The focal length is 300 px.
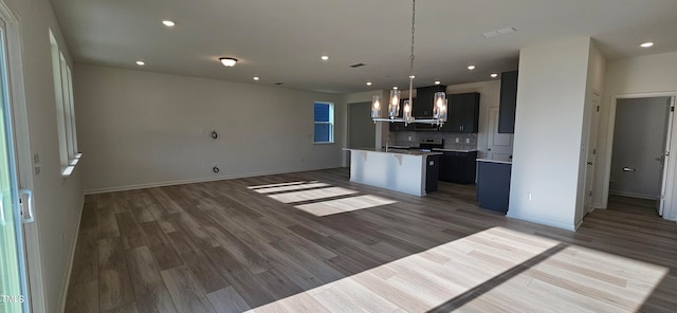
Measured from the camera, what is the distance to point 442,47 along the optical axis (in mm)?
4105

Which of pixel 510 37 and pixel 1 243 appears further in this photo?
pixel 510 37

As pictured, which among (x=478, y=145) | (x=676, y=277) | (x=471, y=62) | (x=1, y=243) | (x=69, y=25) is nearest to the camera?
(x=1, y=243)

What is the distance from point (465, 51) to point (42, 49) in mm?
4665

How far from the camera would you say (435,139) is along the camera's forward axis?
8125 mm

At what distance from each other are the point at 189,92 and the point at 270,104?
2.06 m

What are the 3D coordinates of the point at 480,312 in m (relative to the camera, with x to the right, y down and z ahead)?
(1.04, 1.14, 2.15)

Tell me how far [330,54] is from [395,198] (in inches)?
113

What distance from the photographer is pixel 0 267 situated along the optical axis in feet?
4.74

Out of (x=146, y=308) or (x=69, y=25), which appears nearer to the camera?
(x=146, y=308)

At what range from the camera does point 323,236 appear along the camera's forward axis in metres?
3.63

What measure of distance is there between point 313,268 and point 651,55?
583cm

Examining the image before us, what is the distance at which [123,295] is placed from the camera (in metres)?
2.34

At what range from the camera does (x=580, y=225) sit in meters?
4.11

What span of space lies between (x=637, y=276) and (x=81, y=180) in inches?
311

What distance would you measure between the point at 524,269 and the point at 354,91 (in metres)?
7.14

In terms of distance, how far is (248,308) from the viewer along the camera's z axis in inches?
86.2

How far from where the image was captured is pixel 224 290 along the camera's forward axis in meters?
2.43

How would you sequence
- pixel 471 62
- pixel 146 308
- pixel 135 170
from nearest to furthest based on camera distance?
pixel 146 308, pixel 471 62, pixel 135 170

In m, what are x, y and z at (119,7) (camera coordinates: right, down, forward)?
(-2.15, -1.46, 2.89)

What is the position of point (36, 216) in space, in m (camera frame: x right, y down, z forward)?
(-1.76, 0.35, 1.72)

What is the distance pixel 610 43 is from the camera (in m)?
3.89

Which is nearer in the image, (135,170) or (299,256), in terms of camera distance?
(299,256)
